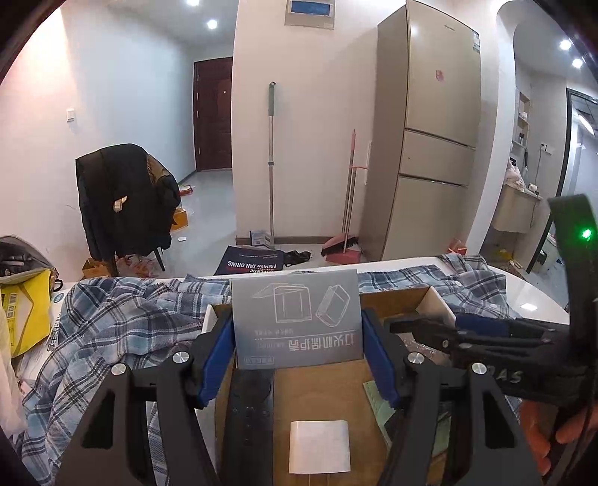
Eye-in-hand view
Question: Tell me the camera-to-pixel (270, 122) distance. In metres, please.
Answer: 1.29 meters.

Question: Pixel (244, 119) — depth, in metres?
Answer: 1.28 meters.

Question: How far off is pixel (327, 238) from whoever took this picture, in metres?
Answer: 1.78 meters.

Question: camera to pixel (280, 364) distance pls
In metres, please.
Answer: 0.10 meters.

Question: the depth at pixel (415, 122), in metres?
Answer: 0.91 meters.

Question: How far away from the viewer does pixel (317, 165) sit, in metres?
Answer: 1.48 meters.

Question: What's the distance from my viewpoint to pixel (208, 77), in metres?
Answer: 2.93 meters.

